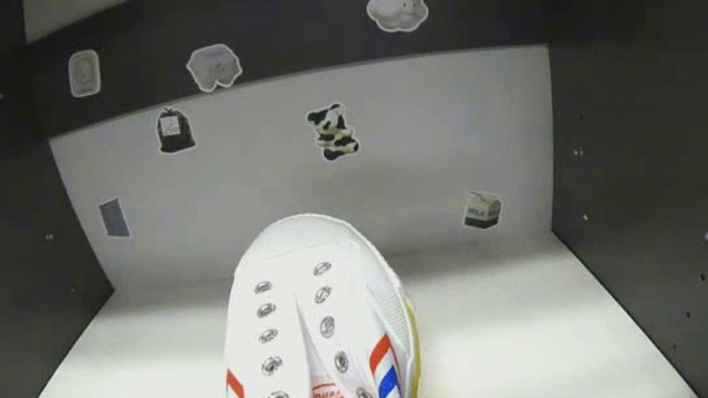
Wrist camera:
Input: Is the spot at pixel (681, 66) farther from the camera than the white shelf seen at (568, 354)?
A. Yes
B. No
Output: B.
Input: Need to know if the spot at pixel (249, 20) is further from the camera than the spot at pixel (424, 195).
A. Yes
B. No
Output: B.
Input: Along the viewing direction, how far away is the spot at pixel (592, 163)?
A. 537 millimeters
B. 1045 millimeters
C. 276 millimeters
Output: C.
